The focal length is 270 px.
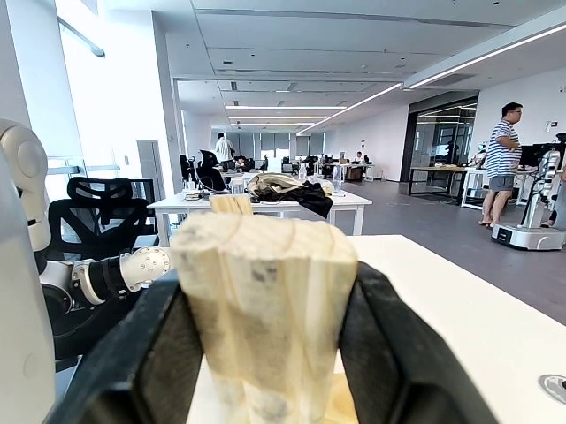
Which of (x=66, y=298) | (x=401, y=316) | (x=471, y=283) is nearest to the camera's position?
(x=401, y=316)

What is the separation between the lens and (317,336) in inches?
2.97

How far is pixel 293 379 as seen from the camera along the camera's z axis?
0.082m

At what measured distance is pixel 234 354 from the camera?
0.079 metres

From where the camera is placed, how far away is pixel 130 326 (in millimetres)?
60

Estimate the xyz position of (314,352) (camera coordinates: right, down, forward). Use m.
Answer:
(0.010, 0.034, 0.078)

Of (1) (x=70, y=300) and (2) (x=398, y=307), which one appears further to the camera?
(1) (x=70, y=300)

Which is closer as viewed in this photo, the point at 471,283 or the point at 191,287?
the point at 191,287

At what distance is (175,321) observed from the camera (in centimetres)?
6.5

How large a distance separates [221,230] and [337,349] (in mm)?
49

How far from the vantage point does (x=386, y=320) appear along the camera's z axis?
0.060 m

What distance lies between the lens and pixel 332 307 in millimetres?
72

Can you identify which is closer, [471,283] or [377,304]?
[377,304]

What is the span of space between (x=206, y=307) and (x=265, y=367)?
1.04 inches

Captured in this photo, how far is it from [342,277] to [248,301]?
0.026 meters

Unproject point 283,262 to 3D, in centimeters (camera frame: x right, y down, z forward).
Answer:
(0.1, 0.7, 6.7)

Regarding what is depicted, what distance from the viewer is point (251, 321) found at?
74 mm

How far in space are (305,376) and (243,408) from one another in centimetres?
2.5

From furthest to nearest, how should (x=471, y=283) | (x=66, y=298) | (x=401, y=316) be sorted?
(x=471, y=283) → (x=66, y=298) → (x=401, y=316)

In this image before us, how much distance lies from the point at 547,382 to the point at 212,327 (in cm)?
43.0

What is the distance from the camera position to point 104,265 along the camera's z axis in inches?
14.94

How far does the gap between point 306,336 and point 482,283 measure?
2.014 feet

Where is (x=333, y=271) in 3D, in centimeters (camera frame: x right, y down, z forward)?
(1.4, 0.9, 6.8)
